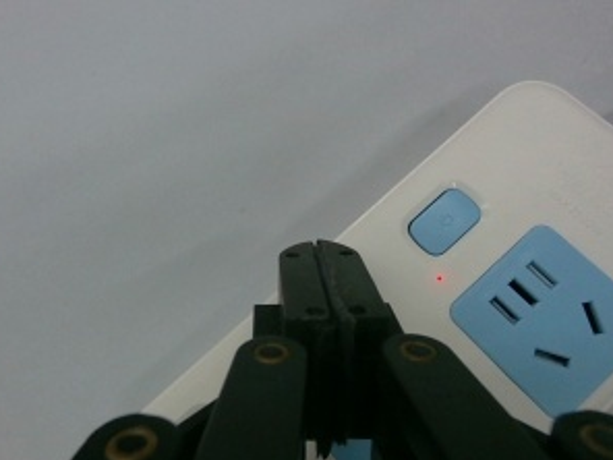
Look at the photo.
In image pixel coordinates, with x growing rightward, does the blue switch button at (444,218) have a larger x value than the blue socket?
no
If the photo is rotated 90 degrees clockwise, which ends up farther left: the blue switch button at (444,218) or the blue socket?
the blue socket
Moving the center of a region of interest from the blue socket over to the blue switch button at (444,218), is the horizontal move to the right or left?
left
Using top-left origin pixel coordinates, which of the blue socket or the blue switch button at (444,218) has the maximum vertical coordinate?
the blue socket
